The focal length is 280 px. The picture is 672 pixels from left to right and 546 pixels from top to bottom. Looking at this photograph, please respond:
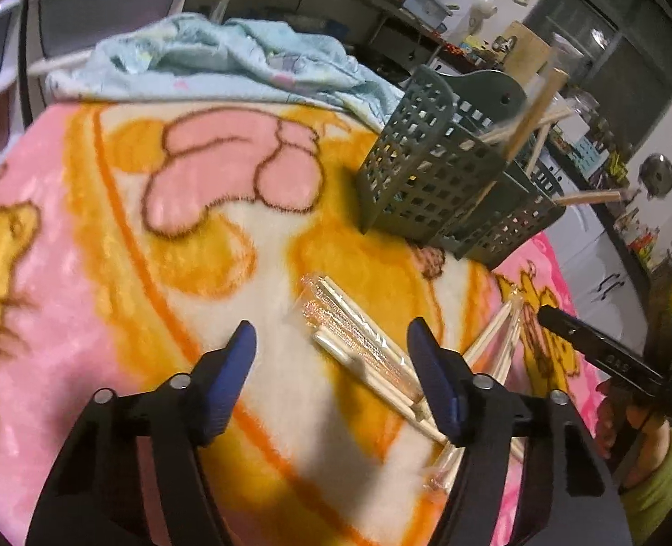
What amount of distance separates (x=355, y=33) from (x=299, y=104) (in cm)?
128.3

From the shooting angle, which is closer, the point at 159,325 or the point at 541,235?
the point at 159,325

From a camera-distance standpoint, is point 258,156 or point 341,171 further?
point 341,171

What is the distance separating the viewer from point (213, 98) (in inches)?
8.70

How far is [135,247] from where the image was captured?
125mm

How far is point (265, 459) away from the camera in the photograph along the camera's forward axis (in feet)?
0.342

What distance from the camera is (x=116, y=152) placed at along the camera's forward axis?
0.471 feet

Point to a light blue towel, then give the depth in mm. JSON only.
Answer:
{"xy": [218, 62], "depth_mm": 234}

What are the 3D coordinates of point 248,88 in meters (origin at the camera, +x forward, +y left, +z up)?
(0.247, 0.094, 0.197)

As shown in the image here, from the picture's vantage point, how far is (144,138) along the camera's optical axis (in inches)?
6.36

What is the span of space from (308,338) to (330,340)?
12 millimetres

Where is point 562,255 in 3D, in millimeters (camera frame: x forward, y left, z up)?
(1143, -1204, 75)

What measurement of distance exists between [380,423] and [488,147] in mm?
179

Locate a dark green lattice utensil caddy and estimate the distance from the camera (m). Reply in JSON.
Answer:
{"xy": [438, 182], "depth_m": 0.180}

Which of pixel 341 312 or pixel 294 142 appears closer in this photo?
pixel 341 312

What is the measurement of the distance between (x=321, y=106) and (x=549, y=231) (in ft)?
4.630

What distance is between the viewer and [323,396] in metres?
0.134

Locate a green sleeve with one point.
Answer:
(662,495)

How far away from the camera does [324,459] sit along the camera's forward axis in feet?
0.378

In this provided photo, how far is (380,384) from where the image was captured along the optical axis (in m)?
0.147
